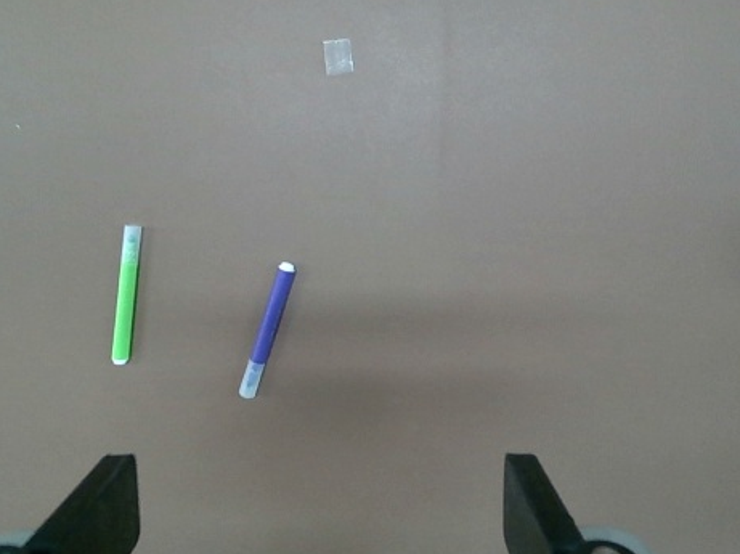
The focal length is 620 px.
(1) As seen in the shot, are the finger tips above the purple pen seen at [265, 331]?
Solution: no
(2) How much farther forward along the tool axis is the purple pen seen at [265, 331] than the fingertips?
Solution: 16.0in
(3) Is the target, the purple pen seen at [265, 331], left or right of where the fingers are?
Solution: left
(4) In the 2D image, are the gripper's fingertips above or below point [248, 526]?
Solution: above
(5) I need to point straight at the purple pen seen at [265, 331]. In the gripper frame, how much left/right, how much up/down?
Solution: left: 3.1in, down: 2.5in
